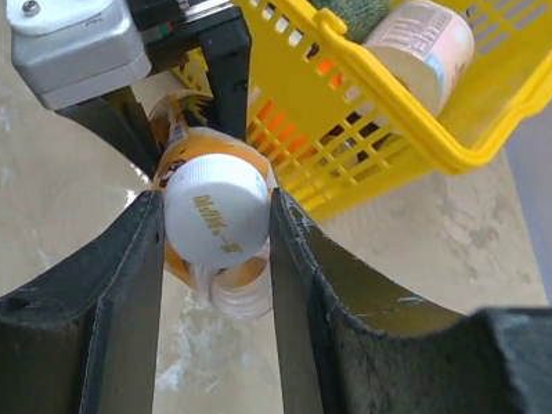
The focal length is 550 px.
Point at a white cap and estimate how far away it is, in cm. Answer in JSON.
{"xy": [216, 200], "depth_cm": 14.3}
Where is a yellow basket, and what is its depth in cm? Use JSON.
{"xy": [345, 136], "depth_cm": 46.3}
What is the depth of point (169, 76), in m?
0.595
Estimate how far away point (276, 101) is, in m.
0.510
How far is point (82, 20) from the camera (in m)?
0.176
